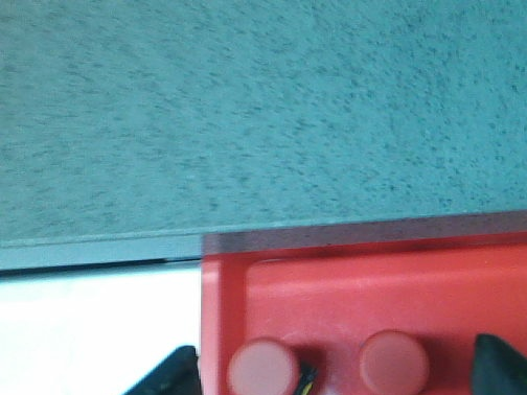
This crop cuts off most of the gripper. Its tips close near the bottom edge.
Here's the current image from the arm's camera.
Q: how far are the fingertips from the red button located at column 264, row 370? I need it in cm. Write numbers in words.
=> sixteen centimetres
